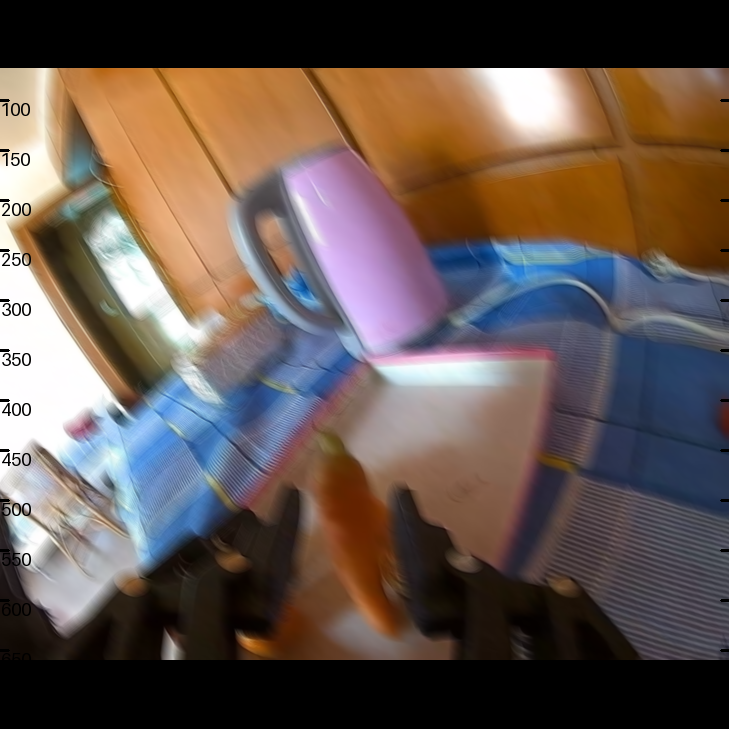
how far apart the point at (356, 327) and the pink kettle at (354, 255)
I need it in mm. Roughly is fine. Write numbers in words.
Eighty-one millimetres
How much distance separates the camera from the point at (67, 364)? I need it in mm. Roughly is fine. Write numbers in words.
One thousand eight hundred six millimetres
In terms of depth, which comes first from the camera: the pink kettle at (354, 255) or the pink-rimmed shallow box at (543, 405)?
The pink-rimmed shallow box
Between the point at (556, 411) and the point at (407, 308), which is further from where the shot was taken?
The point at (407, 308)
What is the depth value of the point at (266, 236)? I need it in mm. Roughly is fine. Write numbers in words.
Seven hundred fifty-eight millimetres
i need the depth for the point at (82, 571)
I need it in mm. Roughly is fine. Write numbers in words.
One thousand eighty-two millimetres
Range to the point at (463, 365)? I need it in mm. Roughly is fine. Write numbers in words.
Two hundred eighty millimetres
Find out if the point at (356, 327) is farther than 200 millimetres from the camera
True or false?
True
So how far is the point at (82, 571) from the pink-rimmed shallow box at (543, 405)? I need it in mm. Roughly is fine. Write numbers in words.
Two thousand ninety-eight millimetres
